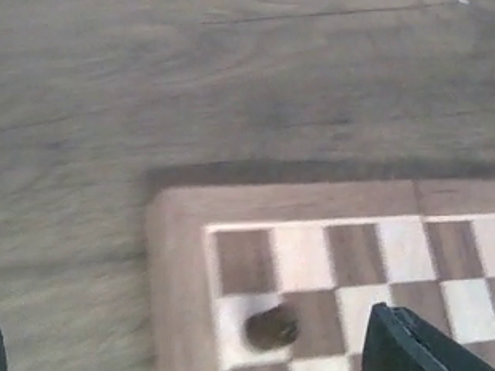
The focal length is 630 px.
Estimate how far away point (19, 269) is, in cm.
29.6
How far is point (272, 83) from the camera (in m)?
0.38
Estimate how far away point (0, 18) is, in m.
0.35
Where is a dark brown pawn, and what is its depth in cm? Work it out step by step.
Location: (273, 328)
Edge pixels: (265, 312), (279, 347)
Apparent size = √((279 - 265)² + (347 - 312)²) = 38 px
True size ≈ 1.6 cm
Distance from the camera = focal length · true size / apparent size = 630 · 1.6 / 38 = 26.5 cm
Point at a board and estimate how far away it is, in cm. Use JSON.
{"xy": [436, 248], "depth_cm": 32.7}
